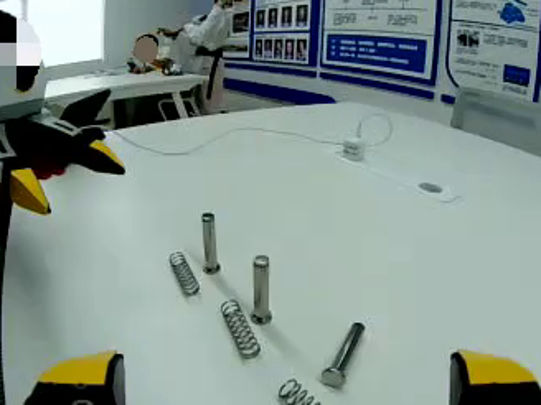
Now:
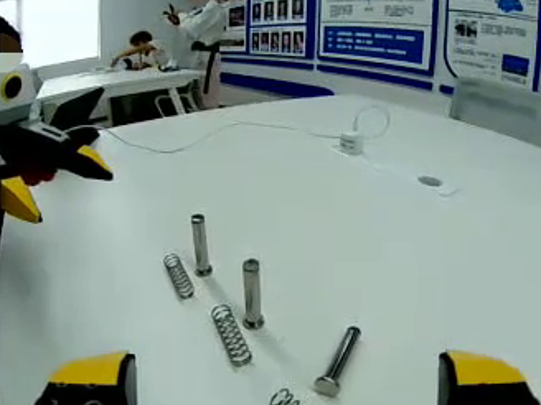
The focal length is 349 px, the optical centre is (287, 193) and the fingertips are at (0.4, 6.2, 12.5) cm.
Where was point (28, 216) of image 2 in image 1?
[37, 208]
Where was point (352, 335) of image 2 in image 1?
[356, 330]
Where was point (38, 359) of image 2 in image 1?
[41, 354]
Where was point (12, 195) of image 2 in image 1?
[22, 186]
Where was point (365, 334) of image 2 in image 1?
[368, 330]
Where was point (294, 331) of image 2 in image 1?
[300, 327]
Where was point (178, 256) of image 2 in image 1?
[184, 254]
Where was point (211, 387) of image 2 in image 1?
[218, 381]
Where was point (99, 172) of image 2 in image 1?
[112, 166]
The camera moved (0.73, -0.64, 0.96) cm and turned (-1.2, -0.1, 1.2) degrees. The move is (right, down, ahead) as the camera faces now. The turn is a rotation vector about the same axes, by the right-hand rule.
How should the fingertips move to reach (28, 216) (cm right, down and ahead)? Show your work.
In image 1: (37, 208)
Lens distortion: too large to triangulate
Depth ≈ 20.7 cm
Right of the camera ≈ -19.2 cm
Down from the camera ≈ 1.7 cm
From the fingertips = (right, down, depth) - fingertips = (-19.2, 1.7, 20.7) - (0.4, 6.2, 12.5) = (-19.6, -4.5, 8.2) cm
If I closed now, would that point be between the fingertips? no
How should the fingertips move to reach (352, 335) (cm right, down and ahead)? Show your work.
In image 1: (356, 330)
Lens distortion: significant, but it mostly cancels in the depth
Corrected for the turn = (356, 330) rotated by (1.2, 0.1, -1.2) degrees = (359, 320)
Disparity in y = 320 - 335 = -15 px
Pixels from centre = 320 - 193 = 127 px
Depth = (focal length · move down - pixels from centre · move ahead) / disparity = (349 · (-0.64) - 127 · 0.96) / (-15) = (-223.36 - 121.92) / (-15) = -345.28 / (-15) = 23.0 cm
Right of the camera ≈ 4.6 cm
Down from the camera ≈ 10.1 cm
From the fingertips = (right, down, depth) - fingertips = (4.6, 10.1, 23.0) - (0.4, 6.2, 12.5) = (4.2, 3.9, 10.5) cm
If I closed now, would that point be between the fingertips? no
